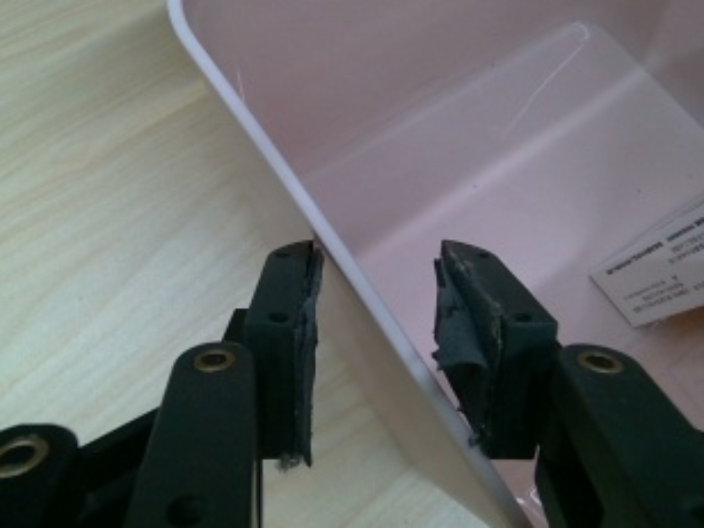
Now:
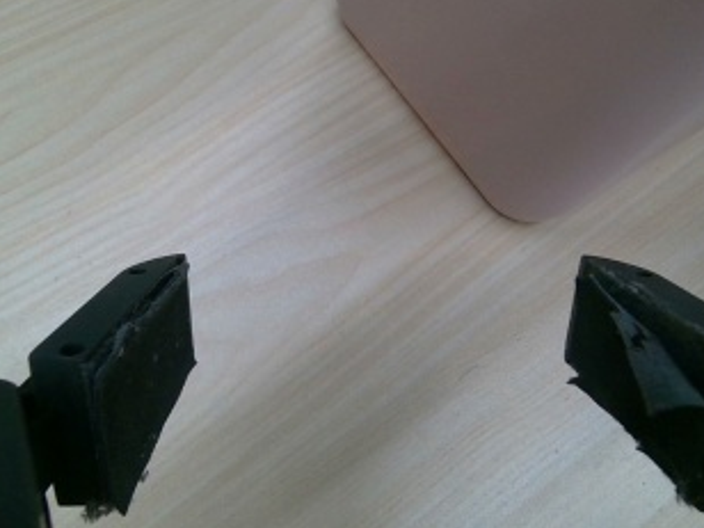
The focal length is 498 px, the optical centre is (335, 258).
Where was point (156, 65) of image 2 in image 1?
[70, 294]
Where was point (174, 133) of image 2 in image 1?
[89, 380]
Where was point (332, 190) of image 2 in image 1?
hidden
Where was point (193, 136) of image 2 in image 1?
[108, 383]
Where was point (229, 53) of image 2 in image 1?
[148, 277]
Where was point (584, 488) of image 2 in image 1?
out of view
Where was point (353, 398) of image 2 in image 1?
out of view
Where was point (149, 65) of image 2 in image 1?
[63, 294]
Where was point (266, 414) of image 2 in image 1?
out of view
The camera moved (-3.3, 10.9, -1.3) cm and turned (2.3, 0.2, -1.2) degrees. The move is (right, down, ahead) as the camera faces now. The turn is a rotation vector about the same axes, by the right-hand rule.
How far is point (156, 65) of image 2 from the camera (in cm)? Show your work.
In image 1: (70, 294)
Lens distortion: small
Corrected for the turn = (70, 294) rotated by (-2.3, -0.2, 1.2) degrees = (66, 309)
Parallax in y = 309 - 65 = 244 px
Pixels from centre = 309 - 258 = 51 px
Depth = (focal length × move down - pixels from centre × move ahead) / parallax = (498 × 10.9 - 51 × (-1.3)) / 244 = (5428.2 - (-66.3)) / 244 = 5494.5 / 244 = 22.5 cm
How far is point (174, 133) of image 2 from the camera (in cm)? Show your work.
In image 1: (89, 380)
Lens distortion: small
Corrected for the turn = (89, 380) rotated by (-2.3, -0.2, 1.2) degrees = (81, 396)
Parallax in y = 396 - 133 = 263 px
Pixels from centre = 396 - 258 = 138 px
Depth = (focal length × move down - pixels from centre × move ahead) / parallax = (498 × 10.9 - 138 × (-1.3)) / 263 = (5428.2 - (-179.4)) / 263 = 5607.6 / 263 = 21.3 cm
